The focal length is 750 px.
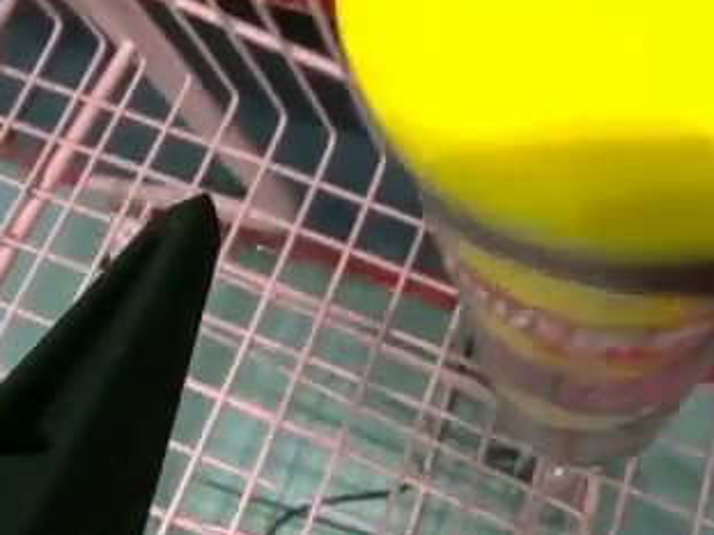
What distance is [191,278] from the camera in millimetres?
113

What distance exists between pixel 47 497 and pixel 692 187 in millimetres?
66

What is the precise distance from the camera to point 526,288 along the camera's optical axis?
8.0 centimetres

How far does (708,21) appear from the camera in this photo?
2.44 inches

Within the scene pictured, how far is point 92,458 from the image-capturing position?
0.08 m

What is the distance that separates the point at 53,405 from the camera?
0.287 feet

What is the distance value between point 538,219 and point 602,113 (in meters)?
0.01

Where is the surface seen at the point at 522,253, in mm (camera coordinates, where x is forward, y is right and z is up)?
(70, 16, 1)

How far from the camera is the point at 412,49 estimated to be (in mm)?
66

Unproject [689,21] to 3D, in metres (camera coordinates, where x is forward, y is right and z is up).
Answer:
(0.062, 0.030, 0.022)

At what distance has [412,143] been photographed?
2.64 inches

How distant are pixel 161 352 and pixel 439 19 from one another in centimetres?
5.8

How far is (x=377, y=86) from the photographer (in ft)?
0.22

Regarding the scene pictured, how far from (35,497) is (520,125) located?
5.7 centimetres

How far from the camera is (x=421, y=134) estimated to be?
0.215ft

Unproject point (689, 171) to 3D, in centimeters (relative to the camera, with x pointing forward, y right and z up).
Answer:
(6.1, 2.9, 0.8)
